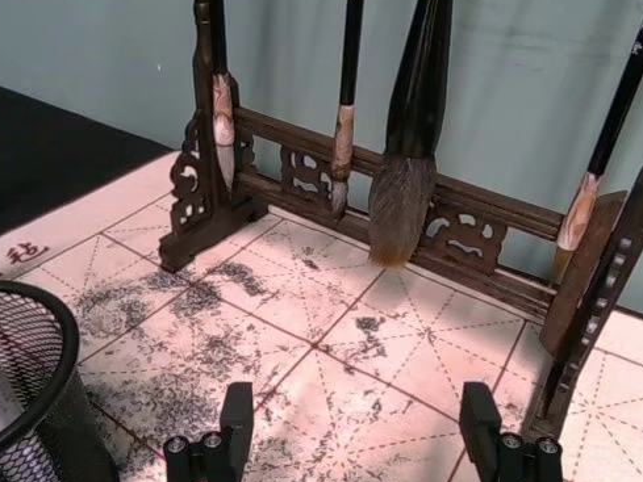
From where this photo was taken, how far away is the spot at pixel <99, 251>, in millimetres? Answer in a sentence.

The estimated depth of the spot at pixel <99, 251> from the camera is 369 millimetres.

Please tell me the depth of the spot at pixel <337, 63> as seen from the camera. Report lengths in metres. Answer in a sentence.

The camera sees the spot at pixel <337, 63> at a depth of 0.383 metres.

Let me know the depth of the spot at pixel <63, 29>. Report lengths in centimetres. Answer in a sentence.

Along the camera's viewing axis, the spot at pixel <63, 29> is 52.0 centimetres out.

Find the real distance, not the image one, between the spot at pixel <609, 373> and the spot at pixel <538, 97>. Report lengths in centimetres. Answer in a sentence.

The straight-line distance between the spot at pixel <609, 373> and the spot at pixel <538, 97> is 17.2 centimetres.

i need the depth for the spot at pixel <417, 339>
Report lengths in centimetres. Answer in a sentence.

The spot at pixel <417, 339> has a depth from the camera of 31.2 centimetres.

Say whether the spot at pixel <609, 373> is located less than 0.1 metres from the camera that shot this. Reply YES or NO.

NO

